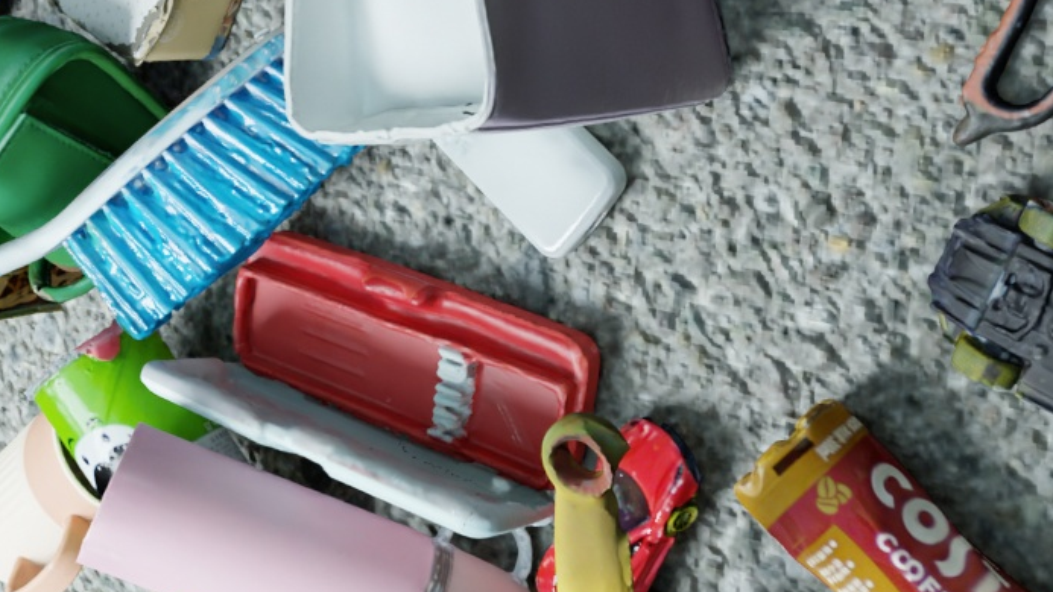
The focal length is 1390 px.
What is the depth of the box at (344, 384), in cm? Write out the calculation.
Edges: (145, 367), (549, 519)
True span: about 19.9 cm
Apparent span = sqrt((549 - 145)^2 + (519 - 367)^2) = 432 px
Distance = focal length * true span / apparent span = 1390 * 19.9 / 432 = 64.0 cm
